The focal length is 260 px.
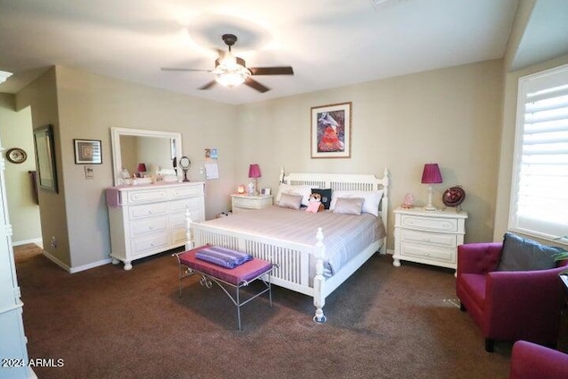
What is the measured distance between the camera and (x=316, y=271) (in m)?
2.40

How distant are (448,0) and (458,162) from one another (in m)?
2.12

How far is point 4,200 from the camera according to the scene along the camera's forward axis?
1669mm

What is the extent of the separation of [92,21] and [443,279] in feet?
14.9

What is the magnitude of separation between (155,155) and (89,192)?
107 centimetres

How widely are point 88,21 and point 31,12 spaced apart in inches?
15.0

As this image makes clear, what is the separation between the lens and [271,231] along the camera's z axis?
2.89m

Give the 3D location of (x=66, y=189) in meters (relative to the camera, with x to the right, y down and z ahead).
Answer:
(-2.86, -0.01, 3.44)

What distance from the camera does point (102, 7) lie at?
81.2 inches

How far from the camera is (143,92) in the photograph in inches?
161

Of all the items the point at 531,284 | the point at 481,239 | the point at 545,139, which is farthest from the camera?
the point at 481,239

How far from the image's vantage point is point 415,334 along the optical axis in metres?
2.20

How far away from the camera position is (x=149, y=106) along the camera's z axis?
418 centimetres

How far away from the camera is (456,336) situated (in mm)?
2161

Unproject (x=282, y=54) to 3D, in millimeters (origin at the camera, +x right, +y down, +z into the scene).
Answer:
(-19, -1554, 3005)

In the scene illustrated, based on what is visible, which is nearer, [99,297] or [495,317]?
[495,317]

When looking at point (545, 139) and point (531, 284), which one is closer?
point (531, 284)

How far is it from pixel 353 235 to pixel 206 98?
3.80 meters

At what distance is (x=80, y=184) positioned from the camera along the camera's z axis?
3555 millimetres

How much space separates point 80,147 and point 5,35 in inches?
53.9

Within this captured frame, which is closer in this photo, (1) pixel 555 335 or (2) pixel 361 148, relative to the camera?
(1) pixel 555 335

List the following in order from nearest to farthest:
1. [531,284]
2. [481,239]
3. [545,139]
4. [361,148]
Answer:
[531,284] → [545,139] → [481,239] → [361,148]

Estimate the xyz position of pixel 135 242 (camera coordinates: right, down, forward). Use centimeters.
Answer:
(-209, 75, 368)
